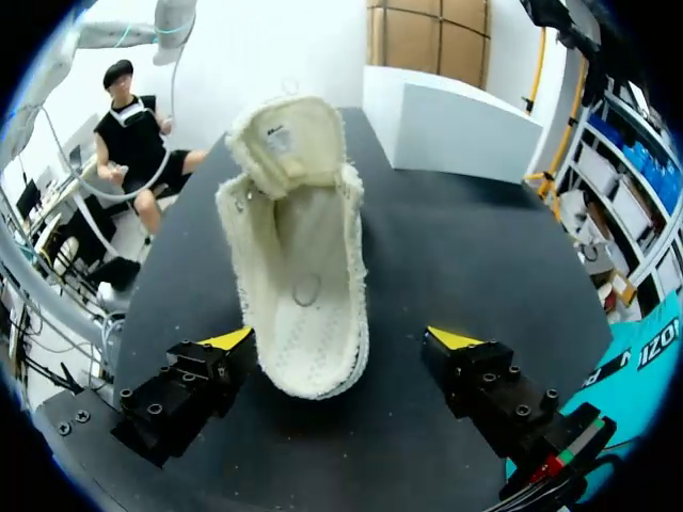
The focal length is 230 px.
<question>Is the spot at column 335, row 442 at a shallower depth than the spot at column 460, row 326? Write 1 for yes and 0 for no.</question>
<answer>1</answer>
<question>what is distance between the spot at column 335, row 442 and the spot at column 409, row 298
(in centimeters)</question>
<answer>13.7 centimeters.</answer>
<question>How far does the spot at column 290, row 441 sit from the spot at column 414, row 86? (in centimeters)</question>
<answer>39.6 centimeters.</answer>
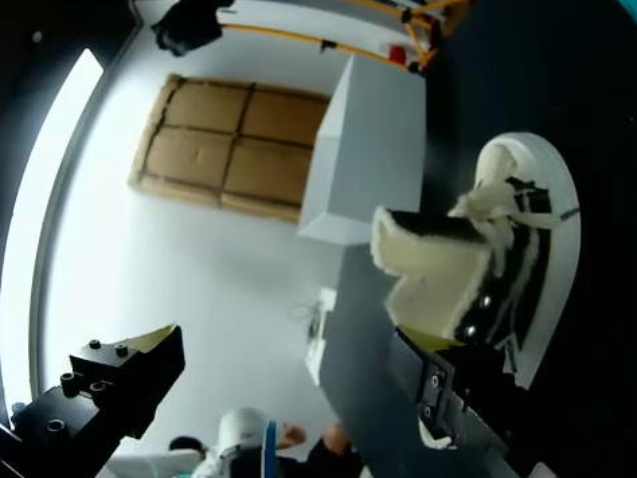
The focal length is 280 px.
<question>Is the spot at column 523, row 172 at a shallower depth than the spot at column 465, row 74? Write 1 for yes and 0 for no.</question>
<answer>1</answer>
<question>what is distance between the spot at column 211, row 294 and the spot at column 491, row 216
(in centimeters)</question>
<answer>152.8 centimeters.</answer>
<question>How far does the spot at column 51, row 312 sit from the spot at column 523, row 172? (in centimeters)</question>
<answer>222.3 centimeters.</answer>
